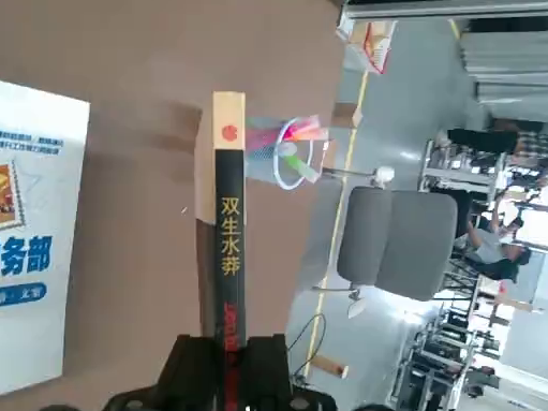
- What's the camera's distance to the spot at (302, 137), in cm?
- About 51.8 cm.
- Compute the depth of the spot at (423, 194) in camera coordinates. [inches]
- About 64.0 in.
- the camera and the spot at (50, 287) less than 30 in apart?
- Yes.
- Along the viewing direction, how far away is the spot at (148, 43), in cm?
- About 42.4 cm.
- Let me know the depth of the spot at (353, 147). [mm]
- About 2879 mm.
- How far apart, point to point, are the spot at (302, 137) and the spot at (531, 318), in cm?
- About 651.9 cm.
